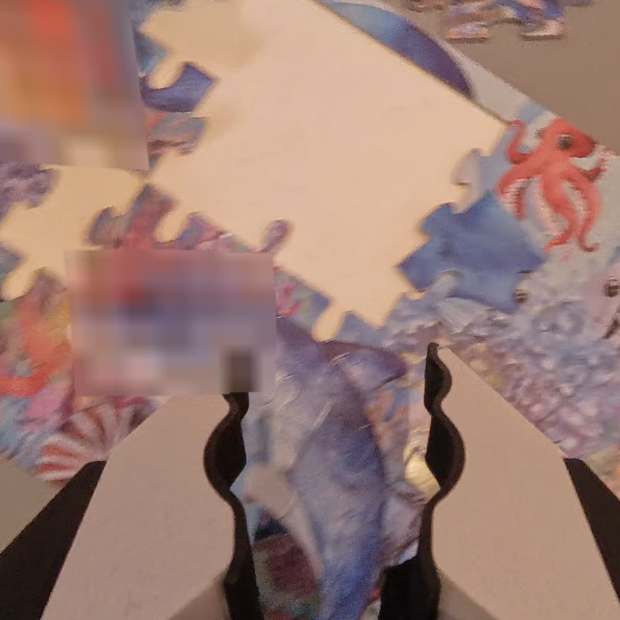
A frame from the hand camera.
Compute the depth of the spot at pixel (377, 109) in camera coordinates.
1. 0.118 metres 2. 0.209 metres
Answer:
2.
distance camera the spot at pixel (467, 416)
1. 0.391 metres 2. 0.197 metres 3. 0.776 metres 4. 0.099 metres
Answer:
4.
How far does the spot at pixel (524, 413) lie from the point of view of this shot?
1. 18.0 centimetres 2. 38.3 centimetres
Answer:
1.
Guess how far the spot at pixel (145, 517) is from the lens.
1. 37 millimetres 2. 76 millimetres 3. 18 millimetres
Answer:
2.
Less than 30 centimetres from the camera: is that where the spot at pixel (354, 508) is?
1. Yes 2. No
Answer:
1.
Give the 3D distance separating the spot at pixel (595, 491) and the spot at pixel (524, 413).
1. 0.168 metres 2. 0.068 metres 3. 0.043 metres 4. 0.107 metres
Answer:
4.
